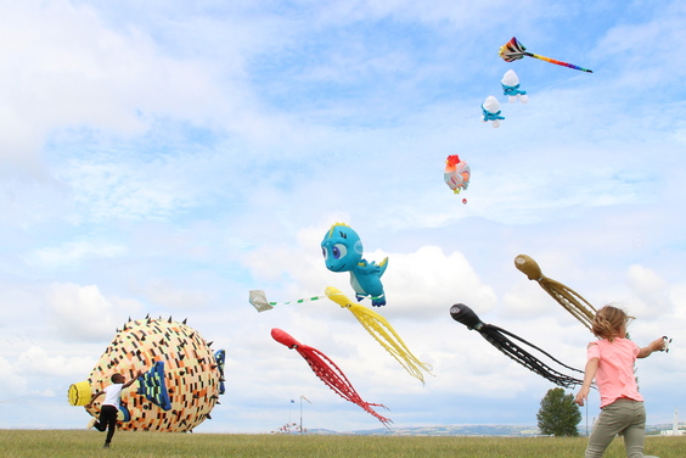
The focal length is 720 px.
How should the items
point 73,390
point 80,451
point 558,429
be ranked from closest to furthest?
point 80,451, point 73,390, point 558,429

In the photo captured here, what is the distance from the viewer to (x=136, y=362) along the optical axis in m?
16.6

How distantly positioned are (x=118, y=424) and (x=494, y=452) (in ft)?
28.0

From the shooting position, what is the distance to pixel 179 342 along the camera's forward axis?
1758 cm

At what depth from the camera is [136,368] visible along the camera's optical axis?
54.3 ft

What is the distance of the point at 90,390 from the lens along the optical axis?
16.6 meters

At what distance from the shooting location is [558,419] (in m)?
39.1

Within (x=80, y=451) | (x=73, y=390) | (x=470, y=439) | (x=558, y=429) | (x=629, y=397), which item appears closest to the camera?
(x=629, y=397)

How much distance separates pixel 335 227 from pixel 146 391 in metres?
5.86

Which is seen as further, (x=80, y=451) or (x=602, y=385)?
(x=80, y=451)

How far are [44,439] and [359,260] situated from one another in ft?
30.7

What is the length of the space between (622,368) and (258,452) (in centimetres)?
962

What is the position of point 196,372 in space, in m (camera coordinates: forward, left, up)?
(17.54, 3.61, -3.52)

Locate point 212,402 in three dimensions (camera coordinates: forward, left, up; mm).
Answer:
(18694, 3430, -4552)

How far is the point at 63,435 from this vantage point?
1990cm

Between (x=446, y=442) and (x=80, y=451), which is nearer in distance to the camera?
(x=80, y=451)

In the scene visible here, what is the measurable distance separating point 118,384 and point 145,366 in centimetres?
152

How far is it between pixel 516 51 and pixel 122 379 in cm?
1038

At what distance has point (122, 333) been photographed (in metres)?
17.6

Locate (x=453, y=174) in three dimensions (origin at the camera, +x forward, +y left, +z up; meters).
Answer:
(15.99, -2.39, 1.17)

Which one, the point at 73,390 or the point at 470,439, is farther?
the point at 470,439

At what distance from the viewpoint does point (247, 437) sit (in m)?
21.1

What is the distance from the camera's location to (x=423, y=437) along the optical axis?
2234 centimetres
